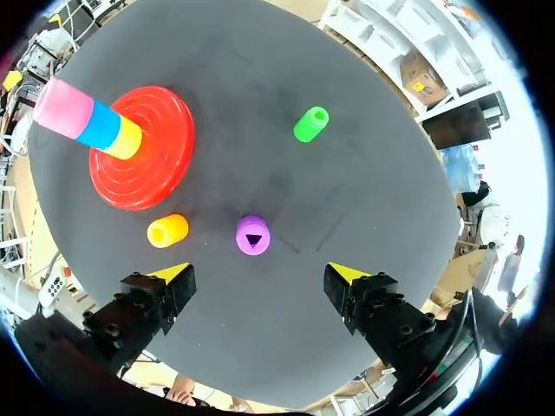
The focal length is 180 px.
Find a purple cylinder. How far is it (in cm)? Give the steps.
Location: (253, 233)
Edge pixels: (236, 235), (270, 235)
Span in the image = 270 − 236 = 34 px
Physical span ≈ 3.1 cm
Distance from the camera = focal length × physical span / span in the image = 180 × 3.1 / 34 = 16.4 cm
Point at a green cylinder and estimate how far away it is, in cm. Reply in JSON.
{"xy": [315, 119], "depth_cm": 16.9}
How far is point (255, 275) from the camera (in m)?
0.218
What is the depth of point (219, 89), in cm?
20.7
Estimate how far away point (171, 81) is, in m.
0.198
